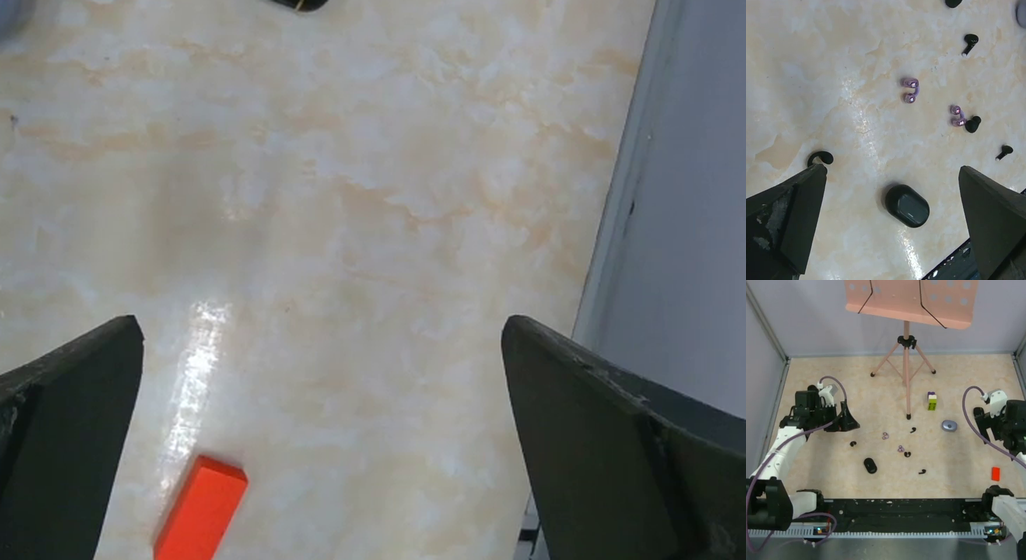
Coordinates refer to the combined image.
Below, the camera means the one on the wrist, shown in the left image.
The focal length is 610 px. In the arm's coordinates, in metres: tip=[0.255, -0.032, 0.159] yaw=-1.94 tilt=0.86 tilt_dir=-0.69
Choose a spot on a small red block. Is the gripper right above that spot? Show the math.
Small red block: at (201, 534)
Going straight down, the gripper lands at: (220, 267)
Error right in the picture ≈ -0.012 m
Error up in the picture ≈ -0.125 m
Picture right, in the arm's axes = (cos(yaw), sin(yaw)) = (cos(-1.94), sin(-1.94)) = (-0.361, -0.933)
Picture up, in the arm's axes = (-sin(yaw), cos(yaw)) = (0.933, -0.361)
Move = error right × picture right + error up × picture up = -0.012 × (-0.361, -0.933) + (-0.125) × (0.933, -0.361) = (-0.112, 0.056) m
Goal = tip + move = (0.255, -0.032) + (-0.112, 0.056) = (0.143, 0.024) m
Distance to move = √((-0.112)² + 0.056²) = 0.125 m
Lined up (within 0.02 m)? 0.125 ≥ 0.02, so no
